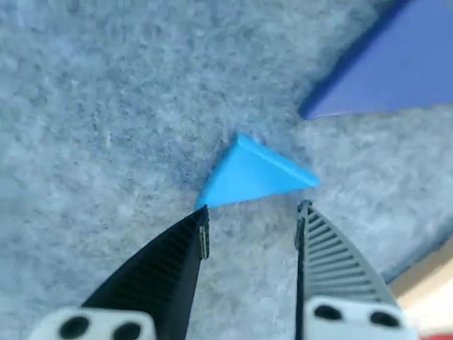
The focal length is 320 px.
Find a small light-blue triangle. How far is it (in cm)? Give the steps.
Position in the image: (253, 174)
Opposite edges: (244, 135), (257, 198)
Size in the image = √((257 − 244)² + (198 − 135)²) = 64 px
Real size ≈ 2.4 cm
Distance = focal length × real size ÷ size in the image = 320 × 2.4 ÷ 64 = 12.0 cm
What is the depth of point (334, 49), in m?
0.100
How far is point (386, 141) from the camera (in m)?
0.114
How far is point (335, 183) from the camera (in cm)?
12.2
